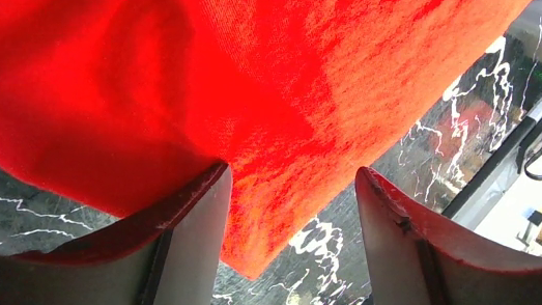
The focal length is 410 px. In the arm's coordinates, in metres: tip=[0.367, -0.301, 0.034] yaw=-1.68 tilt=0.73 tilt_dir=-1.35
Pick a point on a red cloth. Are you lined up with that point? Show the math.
Red cloth: pixel (167, 21)
Going straight down, the gripper lands at: (281, 166)
Error right in the image: about -0.030 m
Error up in the image: about 0.062 m
Image right, in the arm's axes = (cos(yaw), sin(yaw)) = (cos(-1.68), sin(-1.68)) = (-0.109, -0.994)
Image up, in the arm's axes = (-sin(yaw), cos(yaw)) = (0.994, -0.109)
Move = error right * image right + error up * image up = -0.030 * (-0.109, -0.994) + 0.062 * (0.994, -0.109) = (0.065, 0.023) m
Goal = tip + move = (0.367, -0.301) + (0.065, 0.023) = (0.432, -0.278) m
Distance to move = sqrt(0.065^2 + 0.023^2) = 0.069 m
Lined up (within 0.02 m)? 0.069 >= 0.02, so no
